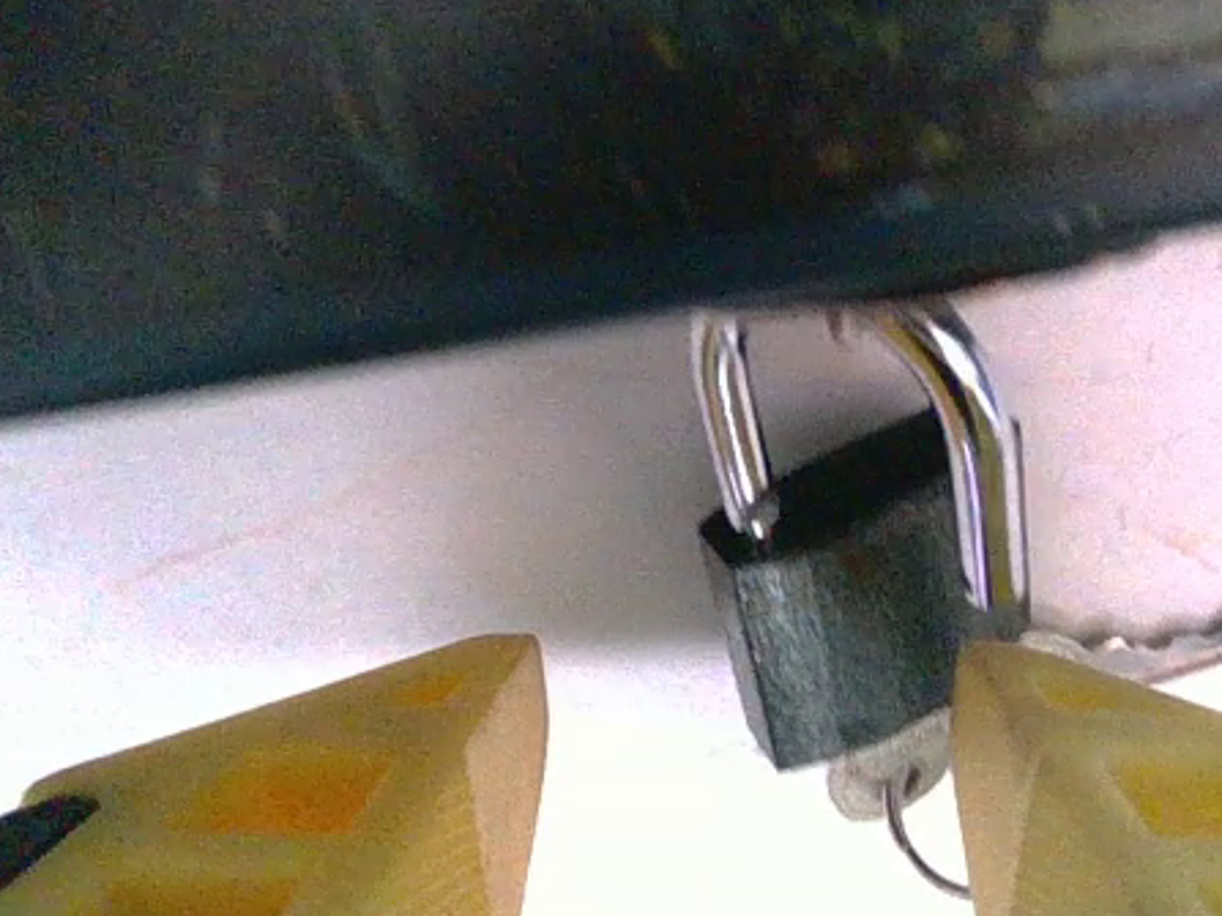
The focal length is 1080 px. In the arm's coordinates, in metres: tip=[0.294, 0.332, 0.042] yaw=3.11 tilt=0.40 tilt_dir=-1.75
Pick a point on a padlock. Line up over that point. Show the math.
Padlock: at (851, 602)
Spot straight below the gripper: (749, 644)
Error right in the picture ~ 0.010 m
Error up in the picture ~ 0.004 m
Picture right, in the arm's axes = (cos(yaw), sin(yaw)) = (cos(3.11), sin(3.11)) = (-1.000, 0.032)
Picture up, in the arm's axes = (-sin(yaw), cos(yaw)) = (-0.032, -1.000)
Move = error right * picture right + error up * picture up = 0.010 * (-1.000, 0.032) + 0.004 * (-0.032, -1.000) = (-0.010, -0.004) m
Target = tip + move = (0.294, 0.332) + (-0.010, -0.004) = (0.284, 0.328) m
Distance to move = sqrt((-0.010)**2 + (-0.004)**2) = 0.011 m
Lined up before the move (within 0.02 m)? 0.011 < 0.02, so yes
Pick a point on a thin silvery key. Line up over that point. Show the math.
Thin silvery key: at (1190, 635)
Spot straight below the gripper: (749, 644)
Error right in the picture ~ 0.052 m
Error up in the picture ~ -0.006 m
Picture right, in the arm's axes = (cos(yaw), sin(yaw)) = (cos(3.11), sin(3.11)) = (-1.000, 0.032)
Picture up, in the arm's axes = (-sin(yaw), cos(yaw)) = (-0.032, -1.000)
Move = error right * picture right + error up * picture up = 0.052 * (-1.000, 0.032) + (-0.006) * (-0.032, -1.000) = (-0.052, 0.008) m
Target = tip + move = (0.294, 0.332) + (-0.052, 0.008) = (0.242, 0.340) m
Distance to move = sqrt((-0.052)**2 + 0.008**2) = 0.053 m
Lined up before the move (within 0.02 m)? 0.053 >= 0.02, so no
